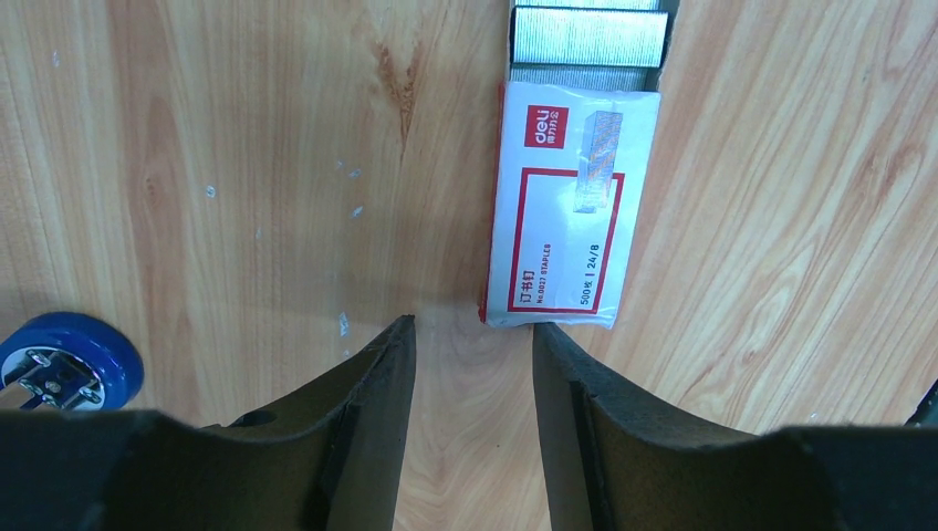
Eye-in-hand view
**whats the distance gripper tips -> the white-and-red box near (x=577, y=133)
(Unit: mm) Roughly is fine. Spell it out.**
sixty-six millimetres

